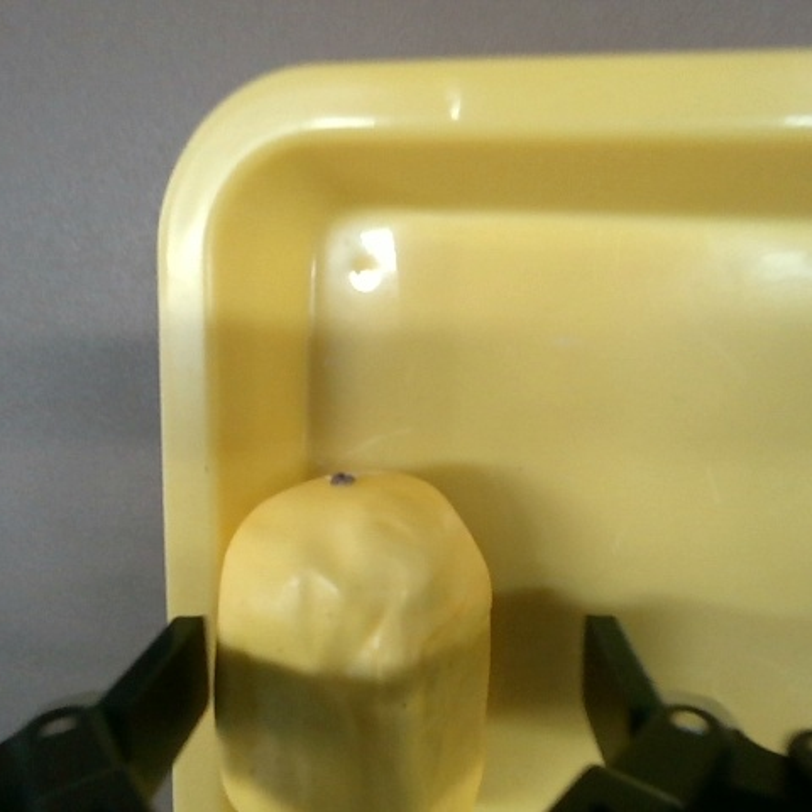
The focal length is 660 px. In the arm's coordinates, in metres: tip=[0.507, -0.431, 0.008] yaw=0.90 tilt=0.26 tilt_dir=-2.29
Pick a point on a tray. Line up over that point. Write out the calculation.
Tray: at (653, 337)
Where the gripper would land: (397, 661)
Offset right in the image: about 0.062 m
Offset up in the image: about 0.080 m
Image right, in the arm's axes = (cos(yaw), sin(yaw)) = (cos(0.90), sin(0.90)) = (0.622, 0.783)
Image up, in the arm's axes = (-sin(yaw), cos(yaw)) = (-0.783, 0.622)
Move = offset right * image right + offset up * image up = 0.062 * (0.622, 0.783) + 0.080 * (-0.783, 0.622) = (-0.024, 0.098) m
Target = tip + move = (0.507, -0.431) + (-0.024, 0.098) = (0.483, -0.333) m
Length of the move = sqrt((-0.024)^2 + 0.098^2) = 0.101 m
Lined up to begin with (within 0.02 m)? 0.101 >= 0.02, so no
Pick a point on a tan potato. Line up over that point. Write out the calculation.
Tan potato: at (351, 626)
Where the gripper would land: (397, 661)
Offset right in the image: about 0.003 m
Offset up in the image: about 0.024 m
Image right, in the arm's axes = (cos(yaw), sin(yaw)) = (cos(0.90), sin(0.90)) = (0.622, 0.783)
Image up, in the arm's axes = (-sin(yaw), cos(yaw)) = (-0.783, 0.622)
Move = offset right * image right + offset up * image up = 0.003 * (0.622, 0.783) + 0.024 * (-0.783, 0.622) = (-0.017, 0.017) m
Target = tip + move = (0.507, -0.431) + (-0.017, 0.017) = (0.490, -0.414) m
Length of the move = sqrt((-0.017)^2 + 0.017^2) = 0.024 m
Lined up to begin with (within 0.02 m)? 0.024 >= 0.02, so no
